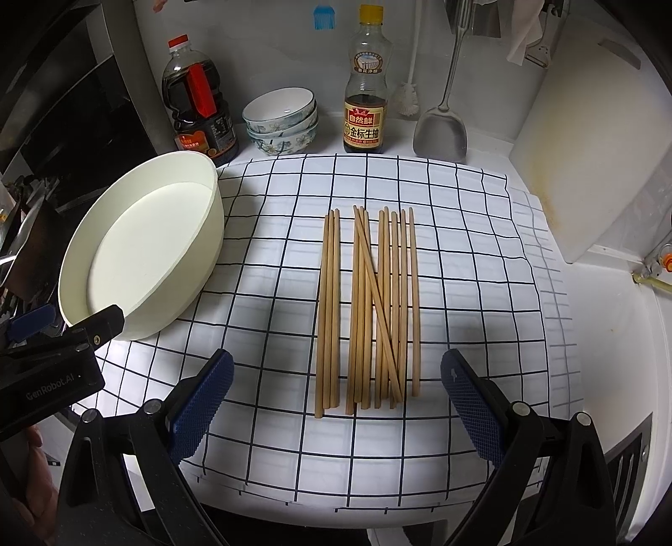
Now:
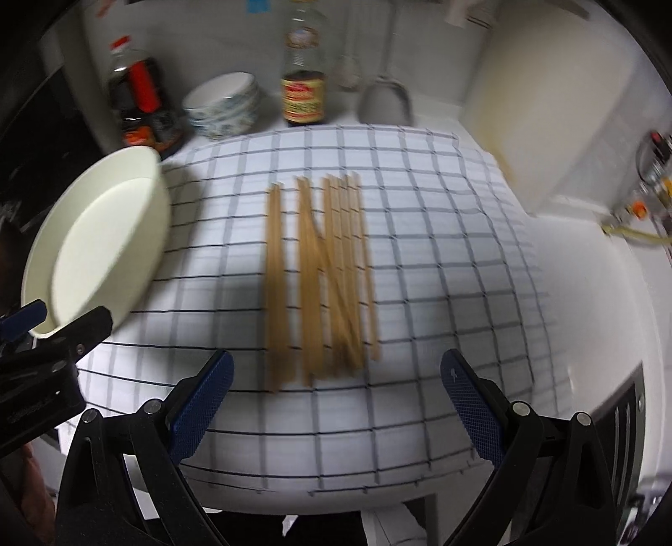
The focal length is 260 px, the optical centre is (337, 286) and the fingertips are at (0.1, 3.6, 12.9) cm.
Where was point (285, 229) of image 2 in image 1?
[340, 258]
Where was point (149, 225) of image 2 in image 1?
[205, 235]
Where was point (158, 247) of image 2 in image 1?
[211, 258]
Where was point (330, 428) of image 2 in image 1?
[364, 453]
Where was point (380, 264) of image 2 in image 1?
[427, 304]
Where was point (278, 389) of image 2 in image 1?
[323, 414]
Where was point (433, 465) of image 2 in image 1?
[450, 495]
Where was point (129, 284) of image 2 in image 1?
[180, 291]
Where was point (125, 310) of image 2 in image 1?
[171, 317]
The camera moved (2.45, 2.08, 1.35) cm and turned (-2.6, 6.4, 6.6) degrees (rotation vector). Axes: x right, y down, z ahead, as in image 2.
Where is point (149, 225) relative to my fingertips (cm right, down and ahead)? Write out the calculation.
Match in image 1: (205, 235)
Lens distortion: too large to triangulate
Depth ~ 20.8 cm
Right of the camera ~ -19.1 cm
Down from the camera ~ -6.2 cm
Offset = (right, down, depth) - fingertips = (-19.1, -6.2, 20.8) - (0.1, 3.6, 12.9) = (-19.2, -9.8, 7.9) cm
Would closing now pinch that exact spot? no
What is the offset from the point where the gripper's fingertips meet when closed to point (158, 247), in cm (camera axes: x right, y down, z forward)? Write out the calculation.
Match in image 1: (211, 258)
Lens distortion: too large to triangulate
Depth ~ 23.7 cm
Right of the camera ~ -20.0 cm
Down from the camera ~ -4.4 cm
Offset = (right, down, depth) - fingertips = (-20.0, -4.4, 23.7) - (0.1, 3.6, 12.9) = (-20.1, -8.0, 10.8) cm
Would closing now pinch that exact spot? no
